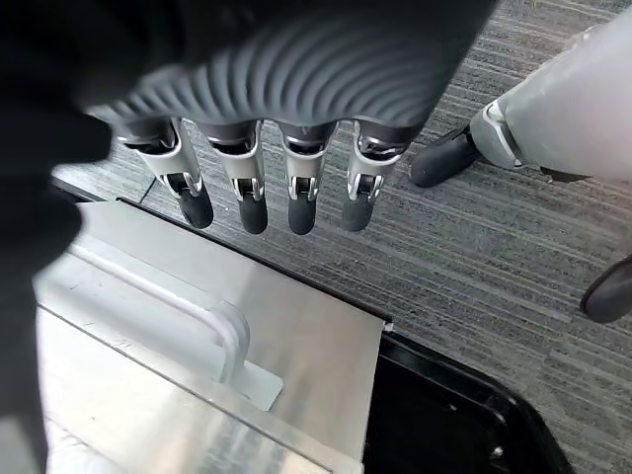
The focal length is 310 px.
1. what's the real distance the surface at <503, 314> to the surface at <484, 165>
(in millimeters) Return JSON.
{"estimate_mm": 292}
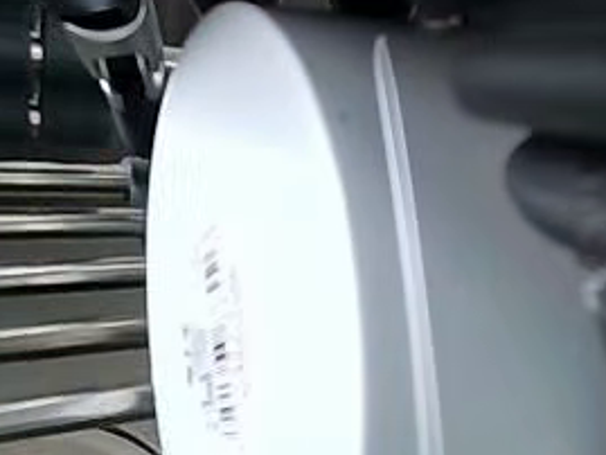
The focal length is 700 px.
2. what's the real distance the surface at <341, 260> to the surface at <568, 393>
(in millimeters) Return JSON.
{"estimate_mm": 24}
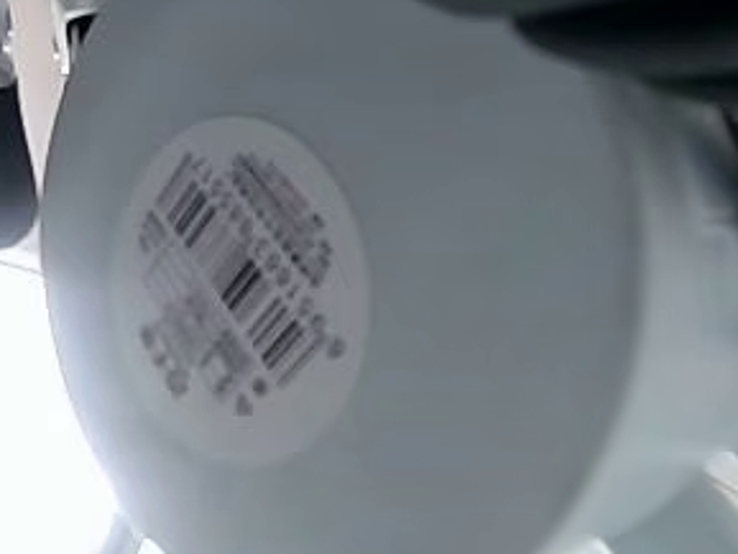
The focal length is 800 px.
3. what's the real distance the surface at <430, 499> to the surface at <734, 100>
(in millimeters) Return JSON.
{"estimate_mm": 45}
